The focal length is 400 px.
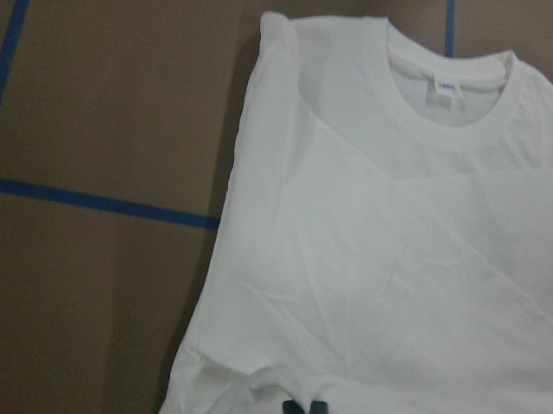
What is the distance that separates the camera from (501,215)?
397 millimetres

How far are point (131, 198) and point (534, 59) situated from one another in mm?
473

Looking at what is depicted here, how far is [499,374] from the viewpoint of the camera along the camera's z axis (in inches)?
14.51

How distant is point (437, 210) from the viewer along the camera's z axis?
379mm

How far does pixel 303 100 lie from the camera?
36.5 centimetres

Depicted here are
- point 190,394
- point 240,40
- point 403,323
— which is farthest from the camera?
point 240,40

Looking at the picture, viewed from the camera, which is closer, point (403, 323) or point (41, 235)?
point (41, 235)

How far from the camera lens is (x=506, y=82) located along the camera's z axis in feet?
1.367

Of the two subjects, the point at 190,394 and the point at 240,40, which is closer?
the point at 190,394

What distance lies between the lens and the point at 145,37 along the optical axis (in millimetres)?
351

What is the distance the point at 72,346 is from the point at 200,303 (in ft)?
0.315

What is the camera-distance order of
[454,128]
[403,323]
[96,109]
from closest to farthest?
[96,109]
[403,323]
[454,128]

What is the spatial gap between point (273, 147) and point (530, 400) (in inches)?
13.14

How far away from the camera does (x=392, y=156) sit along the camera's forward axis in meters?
0.377

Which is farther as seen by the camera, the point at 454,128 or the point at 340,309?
the point at 454,128

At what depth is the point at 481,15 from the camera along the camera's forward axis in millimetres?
459

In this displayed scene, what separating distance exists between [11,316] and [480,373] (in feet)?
1.278

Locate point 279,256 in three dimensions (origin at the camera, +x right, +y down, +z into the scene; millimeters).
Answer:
(2, 38, 327)

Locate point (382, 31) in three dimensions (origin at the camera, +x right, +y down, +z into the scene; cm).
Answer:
(10.1, -17.2, 38.6)

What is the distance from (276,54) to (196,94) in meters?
0.077

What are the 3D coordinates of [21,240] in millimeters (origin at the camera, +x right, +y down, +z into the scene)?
(-189, 23, 297)

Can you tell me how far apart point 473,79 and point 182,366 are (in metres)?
0.384

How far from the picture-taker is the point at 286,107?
350 millimetres
